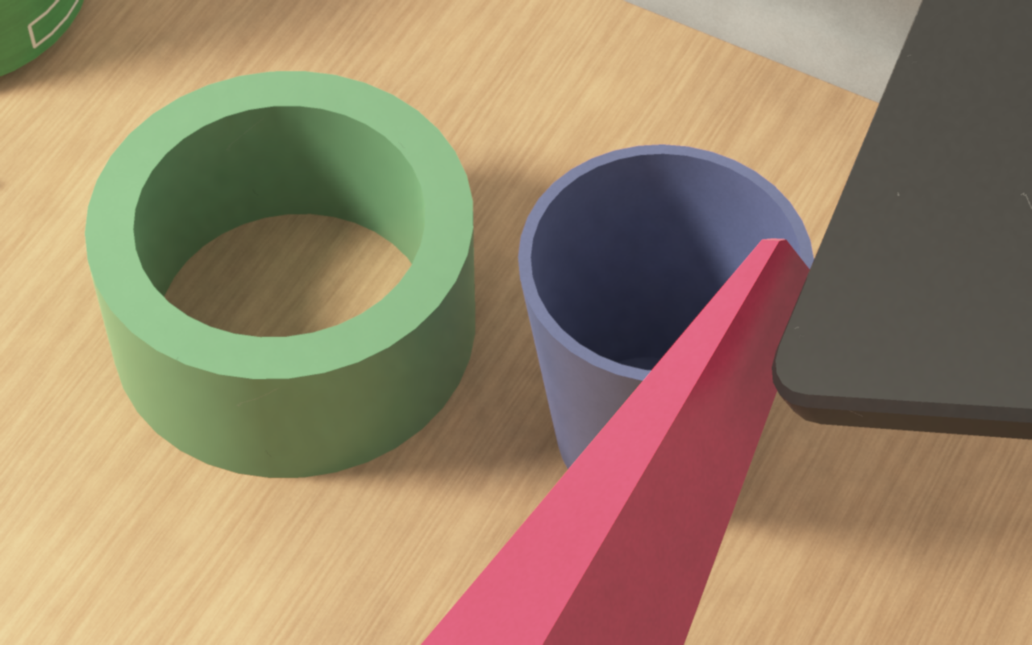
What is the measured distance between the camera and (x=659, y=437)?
353mm

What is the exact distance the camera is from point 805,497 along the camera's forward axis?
1.925ft

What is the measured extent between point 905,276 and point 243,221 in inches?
12.47

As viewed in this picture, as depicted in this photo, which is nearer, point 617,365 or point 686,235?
point 617,365

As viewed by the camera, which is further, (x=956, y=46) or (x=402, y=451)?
(x=402, y=451)

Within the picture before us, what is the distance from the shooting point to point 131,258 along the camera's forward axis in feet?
1.88

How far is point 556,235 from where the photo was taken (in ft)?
1.81

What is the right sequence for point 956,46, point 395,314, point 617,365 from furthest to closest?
point 395,314
point 617,365
point 956,46

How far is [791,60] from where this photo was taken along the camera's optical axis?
28.20 inches

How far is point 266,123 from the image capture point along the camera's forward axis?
60.6 centimetres

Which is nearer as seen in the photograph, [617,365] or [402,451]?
[617,365]

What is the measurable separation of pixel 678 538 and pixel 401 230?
27.9 centimetres

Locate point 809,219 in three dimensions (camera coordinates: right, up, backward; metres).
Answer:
(0.084, 0.030, -0.640)

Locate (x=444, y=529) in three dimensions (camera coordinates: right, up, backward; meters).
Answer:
(-0.019, -0.054, -0.581)

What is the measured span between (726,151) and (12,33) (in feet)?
0.70

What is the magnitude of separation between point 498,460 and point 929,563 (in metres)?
0.12

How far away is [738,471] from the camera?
1.203 ft

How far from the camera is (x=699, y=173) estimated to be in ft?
1.82

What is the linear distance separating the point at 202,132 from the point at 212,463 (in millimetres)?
89

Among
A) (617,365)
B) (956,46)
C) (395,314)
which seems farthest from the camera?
(395,314)

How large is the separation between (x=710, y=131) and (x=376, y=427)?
148 mm

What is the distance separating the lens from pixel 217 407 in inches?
22.25

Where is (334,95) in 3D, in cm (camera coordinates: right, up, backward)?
(-4.9, 6.2, -60.3)
